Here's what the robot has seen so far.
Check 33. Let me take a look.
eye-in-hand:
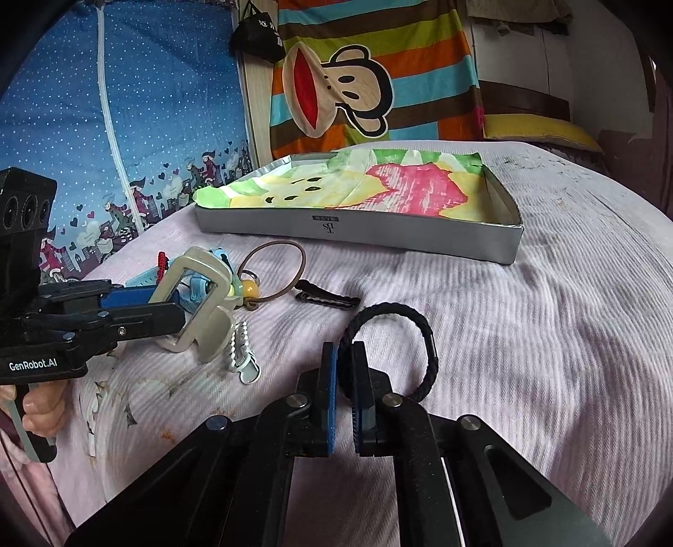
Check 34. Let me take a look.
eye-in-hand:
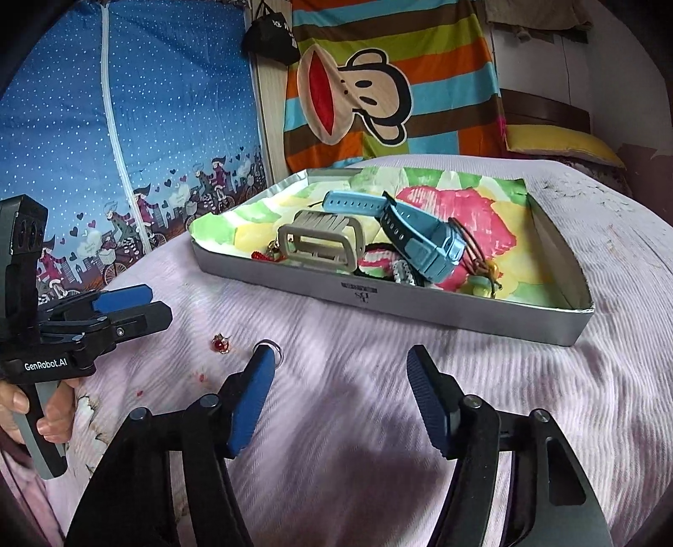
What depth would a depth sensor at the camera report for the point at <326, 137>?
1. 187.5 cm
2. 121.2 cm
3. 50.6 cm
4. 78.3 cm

2

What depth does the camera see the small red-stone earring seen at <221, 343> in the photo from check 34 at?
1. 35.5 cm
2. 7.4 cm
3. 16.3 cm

3

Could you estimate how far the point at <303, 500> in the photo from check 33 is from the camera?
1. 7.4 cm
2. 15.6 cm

1

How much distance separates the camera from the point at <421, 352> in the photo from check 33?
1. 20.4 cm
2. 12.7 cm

2

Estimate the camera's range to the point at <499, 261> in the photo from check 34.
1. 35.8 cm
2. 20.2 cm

2

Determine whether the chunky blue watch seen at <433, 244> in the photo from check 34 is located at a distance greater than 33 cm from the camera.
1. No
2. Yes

1

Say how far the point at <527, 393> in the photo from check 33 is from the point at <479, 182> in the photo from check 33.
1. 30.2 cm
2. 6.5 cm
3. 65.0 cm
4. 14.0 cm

1

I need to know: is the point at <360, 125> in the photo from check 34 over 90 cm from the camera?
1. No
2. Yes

2

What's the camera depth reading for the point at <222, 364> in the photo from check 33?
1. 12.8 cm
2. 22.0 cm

1

